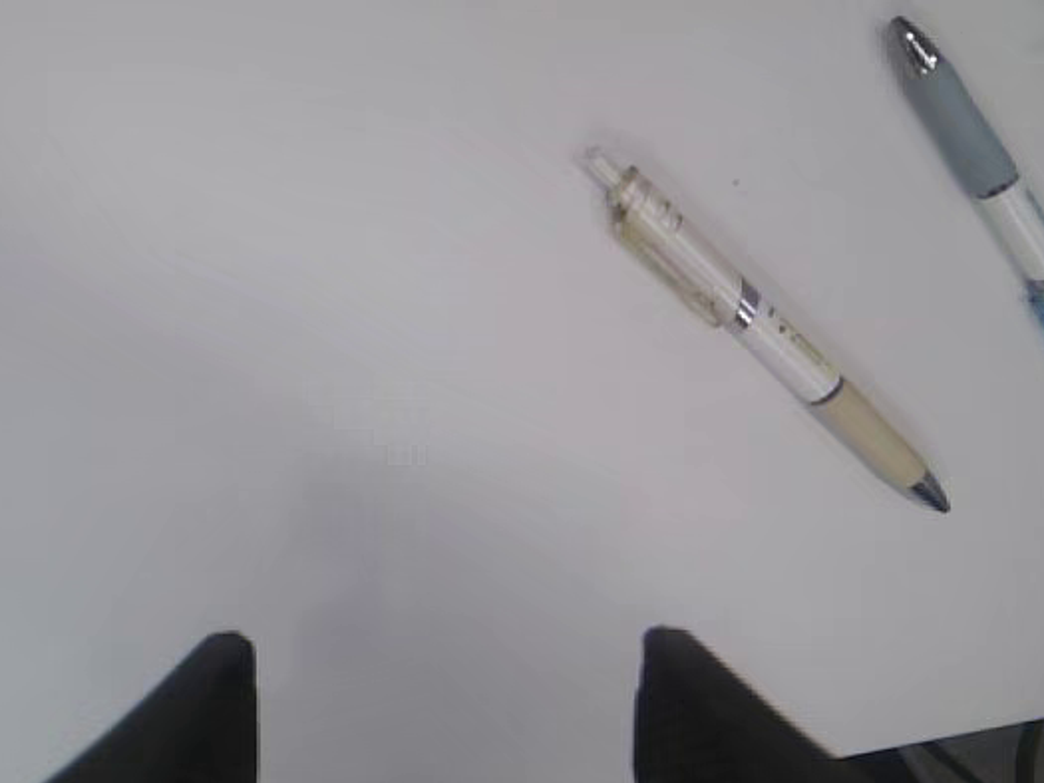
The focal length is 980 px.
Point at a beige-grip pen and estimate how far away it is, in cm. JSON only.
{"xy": [653, 227], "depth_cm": 26.2}
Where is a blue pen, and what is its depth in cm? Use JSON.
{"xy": [975, 154], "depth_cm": 27.5}
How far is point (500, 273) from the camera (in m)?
0.267
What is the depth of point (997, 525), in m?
0.305
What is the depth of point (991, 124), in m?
0.284
